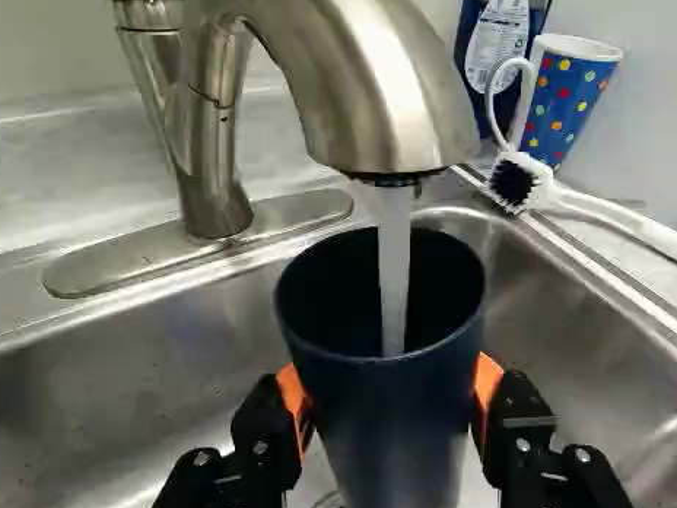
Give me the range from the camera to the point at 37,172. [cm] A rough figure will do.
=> 32
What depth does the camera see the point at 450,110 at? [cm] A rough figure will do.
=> 10
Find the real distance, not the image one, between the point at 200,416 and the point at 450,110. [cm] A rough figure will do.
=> 38
